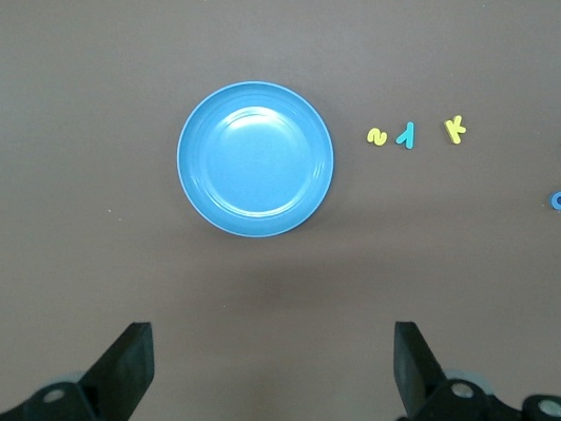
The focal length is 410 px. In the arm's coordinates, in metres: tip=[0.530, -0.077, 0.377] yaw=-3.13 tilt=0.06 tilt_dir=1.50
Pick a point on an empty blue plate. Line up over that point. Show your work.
Empty blue plate: at (256, 159)
Going straight down, the gripper lands at: (294, 181)
Error right in the picture ≈ -0.049 m
Error up in the picture ≈ 0.029 m
Picture right, in the arm's axes = (cos(yaw), sin(yaw)) = (cos(-3.13), sin(-3.13)) = (-1.000, -0.012)
Picture up, in the arm's axes = (-sin(yaw), cos(yaw)) = (0.012, -1.000)
Move = error right · picture right + error up · picture up = -0.049 · (-1.000, -0.012) + 0.029 · (0.012, -1.000) = (0.049, -0.028) m
Goal = tip + move = (0.530, -0.077) + (0.049, -0.028) = (0.579, -0.105) m
Distance to move = √(0.049² + (-0.028)²) = 0.056 m
Lined up to begin with (within 0.02 m)? 0.056 ≥ 0.02, so no
